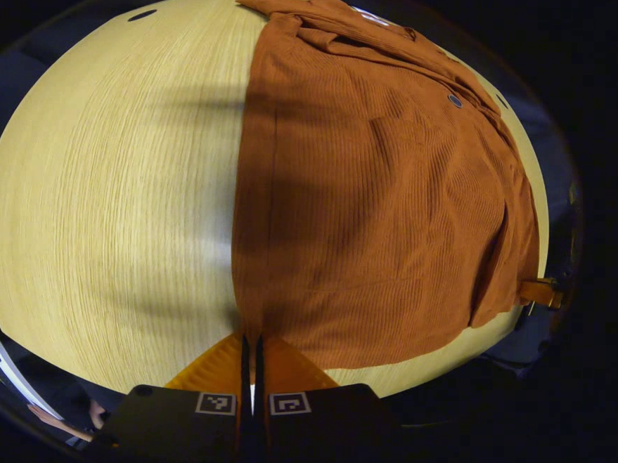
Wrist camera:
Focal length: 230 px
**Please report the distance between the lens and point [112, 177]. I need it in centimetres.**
Its depth is about 10.5 centimetres.

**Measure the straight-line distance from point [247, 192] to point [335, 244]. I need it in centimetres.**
The distance is about 6.7 centimetres.

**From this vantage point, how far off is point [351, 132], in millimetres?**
Approximately 140 millimetres.

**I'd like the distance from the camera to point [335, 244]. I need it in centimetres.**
Approximately 14.7 centimetres.

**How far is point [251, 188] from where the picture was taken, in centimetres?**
About 13.2 centimetres from the camera.

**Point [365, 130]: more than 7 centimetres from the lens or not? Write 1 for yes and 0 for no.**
1

